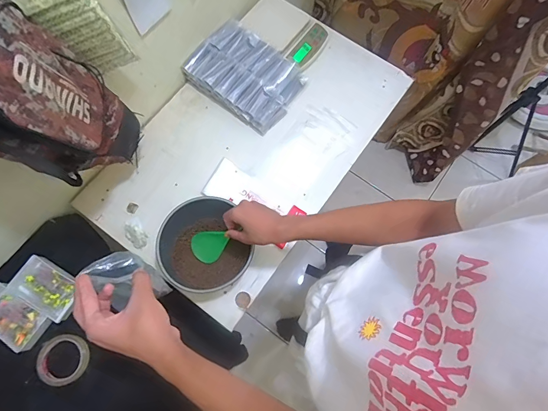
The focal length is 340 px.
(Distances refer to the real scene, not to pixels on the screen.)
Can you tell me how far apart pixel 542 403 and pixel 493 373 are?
0.034m

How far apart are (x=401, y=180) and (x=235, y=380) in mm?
1353

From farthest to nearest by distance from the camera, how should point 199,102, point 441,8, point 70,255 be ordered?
point 441,8 > point 199,102 > point 70,255

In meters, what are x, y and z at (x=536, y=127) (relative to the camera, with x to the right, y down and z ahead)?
(1.302, -0.388, 1.637)

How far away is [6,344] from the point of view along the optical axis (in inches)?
27.84

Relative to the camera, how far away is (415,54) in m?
1.214

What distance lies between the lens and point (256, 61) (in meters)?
0.897

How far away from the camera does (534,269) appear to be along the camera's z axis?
23.3cm

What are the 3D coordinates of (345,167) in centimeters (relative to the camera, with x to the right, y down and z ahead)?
(18.4, -9.9, 86.5)

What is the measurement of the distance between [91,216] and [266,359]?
0.865m

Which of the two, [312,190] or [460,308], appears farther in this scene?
[312,190]

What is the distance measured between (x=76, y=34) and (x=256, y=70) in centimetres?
44.4

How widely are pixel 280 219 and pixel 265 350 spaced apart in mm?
930

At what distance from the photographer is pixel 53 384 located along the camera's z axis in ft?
2.301

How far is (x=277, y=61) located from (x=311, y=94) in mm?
123

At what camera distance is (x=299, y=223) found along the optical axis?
57.9cm

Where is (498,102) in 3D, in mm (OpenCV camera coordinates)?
(722, -329, 1064)

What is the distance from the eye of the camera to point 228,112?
0.895 metres

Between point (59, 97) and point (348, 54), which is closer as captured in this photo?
point (59, 97)

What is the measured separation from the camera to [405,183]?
5.106 feet

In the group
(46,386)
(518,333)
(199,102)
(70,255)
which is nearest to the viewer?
(518,333)

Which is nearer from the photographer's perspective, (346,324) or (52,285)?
(346,324)

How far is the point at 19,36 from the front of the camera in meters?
0.417
